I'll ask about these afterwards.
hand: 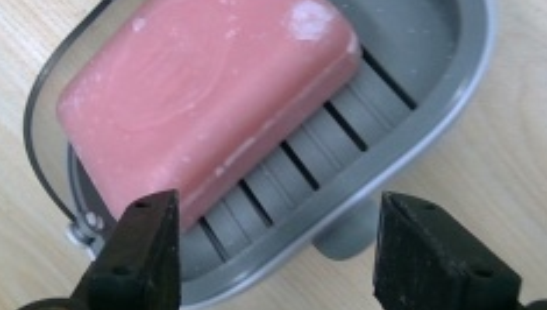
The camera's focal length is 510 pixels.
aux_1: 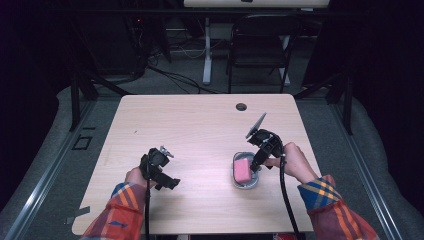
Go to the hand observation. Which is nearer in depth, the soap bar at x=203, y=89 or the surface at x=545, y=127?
soap bar at x=203, y=89
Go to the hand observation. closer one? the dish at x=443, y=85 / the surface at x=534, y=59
dish at x=443, y=85
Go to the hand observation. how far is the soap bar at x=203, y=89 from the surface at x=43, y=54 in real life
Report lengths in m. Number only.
0.08
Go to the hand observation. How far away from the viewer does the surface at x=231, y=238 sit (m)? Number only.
0.17
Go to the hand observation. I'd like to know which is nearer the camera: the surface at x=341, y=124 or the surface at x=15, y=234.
surface at x=341, y=124
